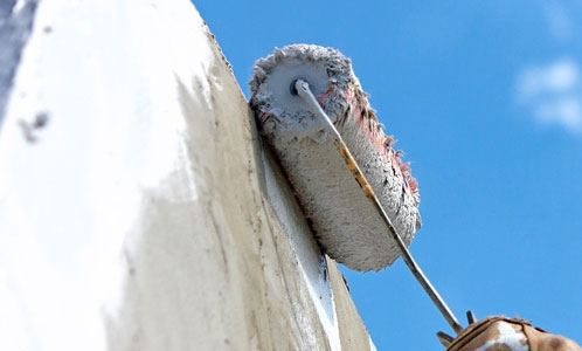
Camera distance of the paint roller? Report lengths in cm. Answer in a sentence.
Seen from the camera, the paint roller lies at a depth of 65.7 centimeters.
